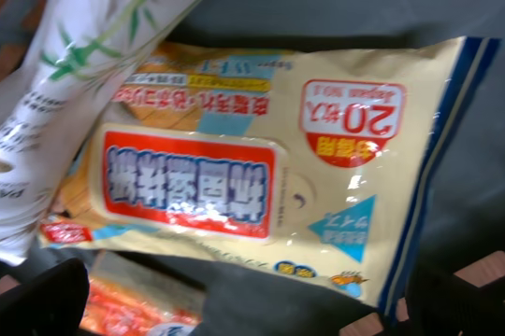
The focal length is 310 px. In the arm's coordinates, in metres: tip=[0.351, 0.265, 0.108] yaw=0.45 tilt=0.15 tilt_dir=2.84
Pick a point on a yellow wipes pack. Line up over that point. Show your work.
Yellow wipes pack: pixel (266, 177)
Going straight down, the gripper lands at: (249, 214)
Offset right in the image ≈ 0.006 m
Offset up in the image ≈ 0.017 m
Image right, in the arm's axes = (cos(yaw), sin(yaw)) = (cos(0.45), sin(0.45)) = (0.900, 0.435)
Image up, in the arm's axes = (-sin(yaw), cos(yaw)) = (-0.435, 0.900)
Move = offset right × image right + offset up × image up = 0.006 × (0.900, 0.435) + 0.017 × (-0.435, 0.900) = (-0.002, 0.018) m
Target = tip + move = (0.351, 0.265) + (-0.002, 0.018) = (0.349, 0.283) m
Distance to move = √((-0.002)² + 0.018²) = 0.018 m
Lined up already (within 0.02 m)? 0.018 < 0.02, so yes
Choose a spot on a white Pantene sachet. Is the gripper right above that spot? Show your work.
White Pantene sachet: pixel (12, 136)
Going straight down, the gripper lands at: (249, 214)
Offset right in the image ≈ -0.079 m
Offset up in the image ≈ 0.038 m
Image right, in the arm's axes = (cos(yaw), sin(yaw)) = (cos(0.45), sin(0.45)) = (0.900, 0.435)
Image up, in the arm's axes = (-sin(yaw), cos(yaw)) = (-0.435, 0.900)
Move = offset right × image right + offset up × image up = -0.079 × (0.900, 0.435) + 0.038 × (-0.435, 0.900) = (-0.088, 0.000) m
Target = tip + move = (0.351, 0.265) + (-0.088, 0.000) = (0.263, 0.265) m
Distance to move = √((-0.088)² + 0.000²) = 0.088 m
Lined up (within 0.02 m)? 0.088 ≥ 0.02, so no
